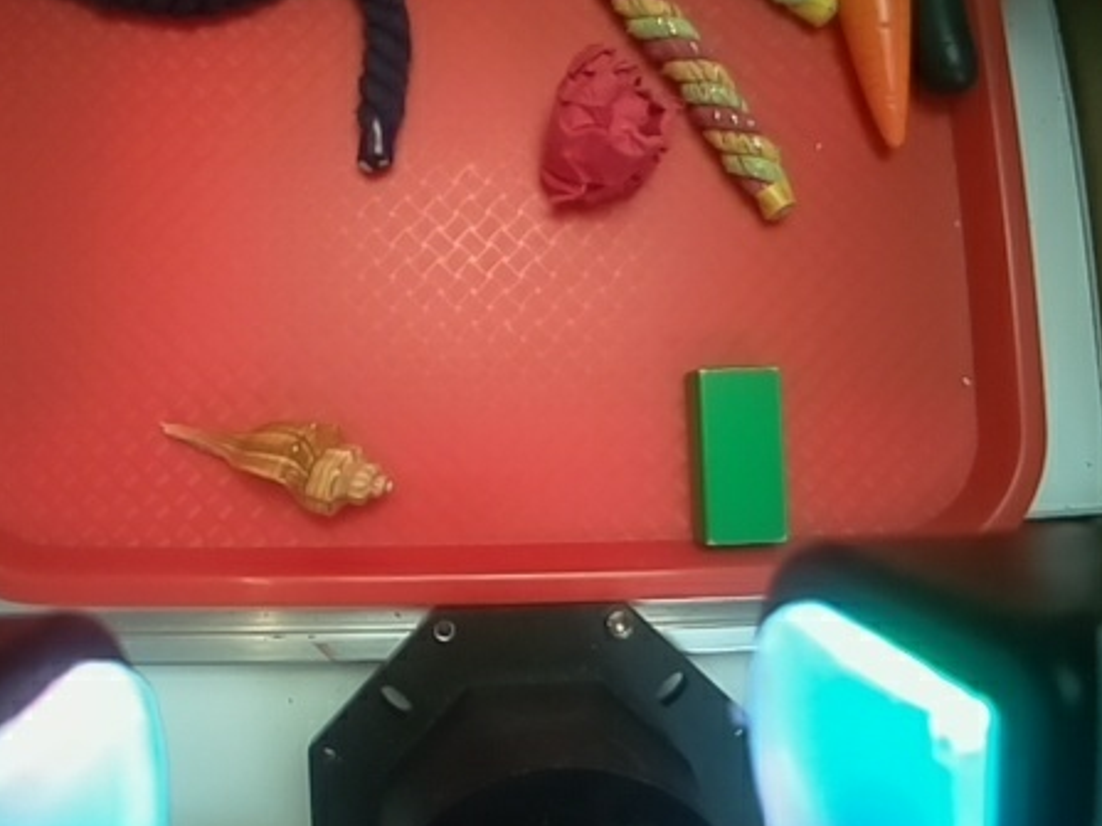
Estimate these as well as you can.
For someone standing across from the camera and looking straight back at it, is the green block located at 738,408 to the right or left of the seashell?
Left.
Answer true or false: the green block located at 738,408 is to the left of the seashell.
False.
